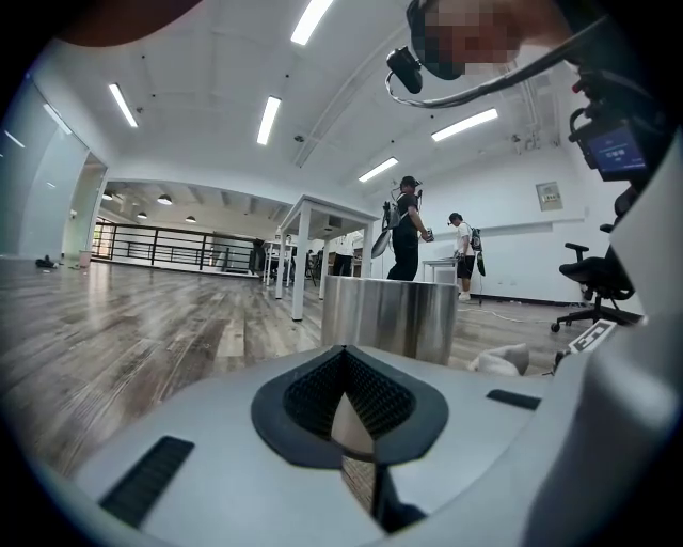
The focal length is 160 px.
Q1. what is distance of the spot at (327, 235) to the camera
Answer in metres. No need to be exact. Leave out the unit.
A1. 1.7

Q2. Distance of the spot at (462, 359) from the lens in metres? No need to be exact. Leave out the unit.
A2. 0.5

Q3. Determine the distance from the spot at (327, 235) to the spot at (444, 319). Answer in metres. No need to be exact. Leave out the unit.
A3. 1.6

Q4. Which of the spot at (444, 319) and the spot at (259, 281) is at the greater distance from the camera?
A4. spot at (259, 281)

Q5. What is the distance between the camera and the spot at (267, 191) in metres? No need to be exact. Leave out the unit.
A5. 3.8

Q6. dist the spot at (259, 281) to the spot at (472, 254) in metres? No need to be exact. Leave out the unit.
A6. 4.2

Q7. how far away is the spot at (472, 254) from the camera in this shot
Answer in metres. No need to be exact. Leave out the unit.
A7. 2.4

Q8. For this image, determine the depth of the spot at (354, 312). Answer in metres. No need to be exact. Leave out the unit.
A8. 0.2

